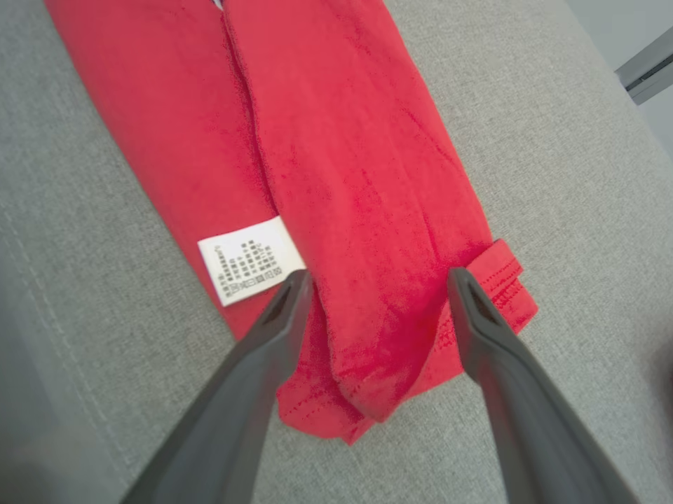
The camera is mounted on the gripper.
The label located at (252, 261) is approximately 31 mm in width.
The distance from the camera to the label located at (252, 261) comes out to 126 mm.
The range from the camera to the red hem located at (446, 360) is 137 mm.
